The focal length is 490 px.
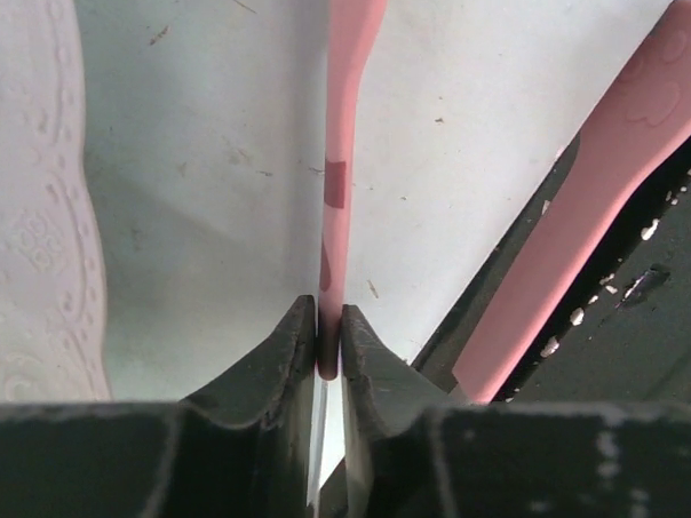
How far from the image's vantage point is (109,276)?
15.5 cm

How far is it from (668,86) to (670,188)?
1.20 inches

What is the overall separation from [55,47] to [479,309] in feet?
0.471

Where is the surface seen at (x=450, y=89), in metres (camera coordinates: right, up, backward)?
(0.029, 0.047, -0.137)

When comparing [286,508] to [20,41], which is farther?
[20,41]

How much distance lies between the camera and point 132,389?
170 mm

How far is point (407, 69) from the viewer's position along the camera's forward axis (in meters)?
0.135

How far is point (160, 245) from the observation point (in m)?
0.152

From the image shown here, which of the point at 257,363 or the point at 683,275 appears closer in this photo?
the point at 257,363

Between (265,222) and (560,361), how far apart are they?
0.346 ft

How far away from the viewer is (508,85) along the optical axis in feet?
0.448

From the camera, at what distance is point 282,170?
144 mm

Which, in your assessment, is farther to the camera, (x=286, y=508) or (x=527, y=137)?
(x=527, y=137)

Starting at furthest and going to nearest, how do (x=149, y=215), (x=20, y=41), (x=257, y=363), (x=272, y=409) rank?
(x=149, y=215) → (x=20, y=41) → (x=257, y=363) → (x=272, y=409)

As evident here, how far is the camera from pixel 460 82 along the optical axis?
0.447 ft

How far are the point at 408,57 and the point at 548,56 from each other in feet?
0.124

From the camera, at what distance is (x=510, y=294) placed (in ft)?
0.513

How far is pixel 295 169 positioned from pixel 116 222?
0.058 metres

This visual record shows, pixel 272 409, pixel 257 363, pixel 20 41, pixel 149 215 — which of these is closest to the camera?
pixel 272 409

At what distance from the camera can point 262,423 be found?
0.062m

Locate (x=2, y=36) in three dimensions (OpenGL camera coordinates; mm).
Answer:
(-90, 58, -125)

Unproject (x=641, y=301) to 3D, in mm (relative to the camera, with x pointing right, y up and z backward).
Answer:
(92, -13, -155)

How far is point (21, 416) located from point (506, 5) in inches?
5.50
